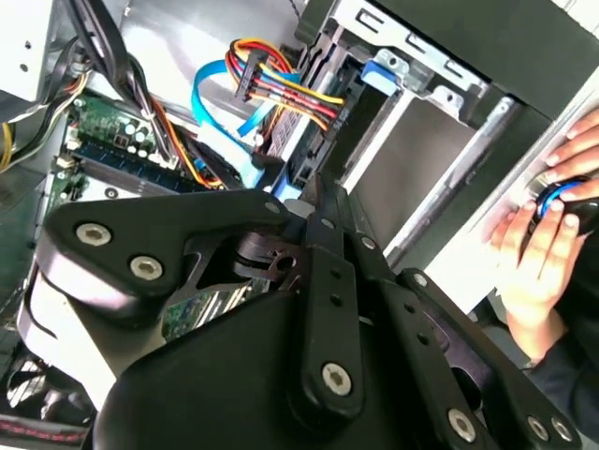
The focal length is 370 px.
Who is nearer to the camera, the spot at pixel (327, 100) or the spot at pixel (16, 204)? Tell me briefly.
the spot at pixel (327, 100)
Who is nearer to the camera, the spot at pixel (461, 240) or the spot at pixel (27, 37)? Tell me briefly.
the spot at pixel (27, 37)
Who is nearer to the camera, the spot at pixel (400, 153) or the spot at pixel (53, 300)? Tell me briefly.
the spot at pixel (53, 300)
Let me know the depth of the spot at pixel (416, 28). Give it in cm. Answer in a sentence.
That's 15.1cm.
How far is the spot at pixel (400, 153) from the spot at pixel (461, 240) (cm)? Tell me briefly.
About 20.1cm, straight-line.
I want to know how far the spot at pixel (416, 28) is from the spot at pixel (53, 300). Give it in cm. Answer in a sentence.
It comes to 15.7cm.
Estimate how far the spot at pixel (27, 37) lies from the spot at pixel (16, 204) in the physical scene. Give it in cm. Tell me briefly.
Around 20.4cm.
